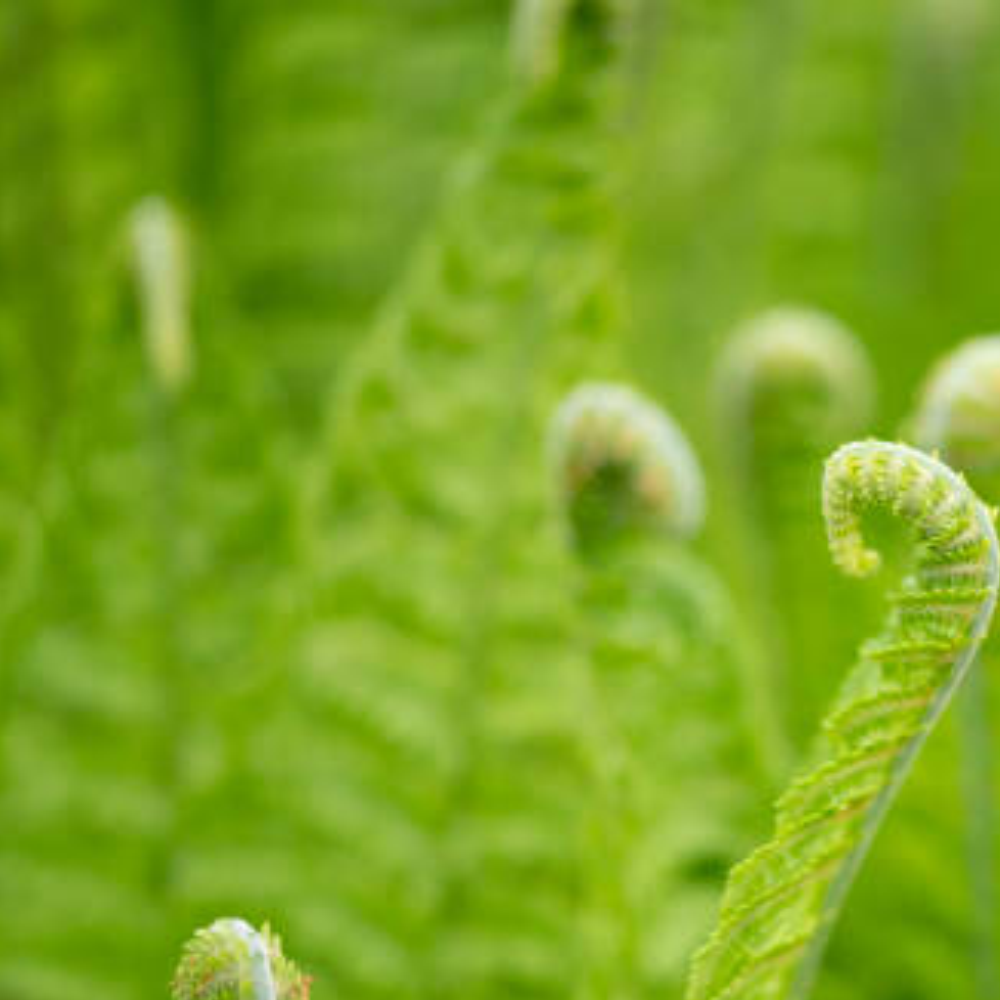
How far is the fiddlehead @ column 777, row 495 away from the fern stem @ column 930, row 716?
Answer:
~208 millimetres.
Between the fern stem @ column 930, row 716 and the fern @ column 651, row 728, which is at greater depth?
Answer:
The fern.
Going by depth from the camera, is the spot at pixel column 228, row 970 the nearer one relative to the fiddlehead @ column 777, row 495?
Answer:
Yes.
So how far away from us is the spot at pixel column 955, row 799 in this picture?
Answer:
~643 millimetres.
